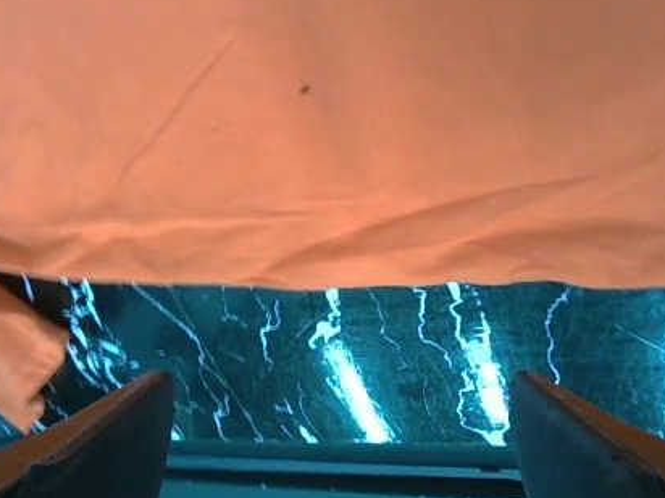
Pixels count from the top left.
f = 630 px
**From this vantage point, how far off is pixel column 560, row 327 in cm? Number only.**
24.5

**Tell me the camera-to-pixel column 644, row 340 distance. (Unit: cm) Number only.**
23.5

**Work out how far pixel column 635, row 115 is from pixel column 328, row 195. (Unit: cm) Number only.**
10.9

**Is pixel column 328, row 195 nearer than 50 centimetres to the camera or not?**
yes

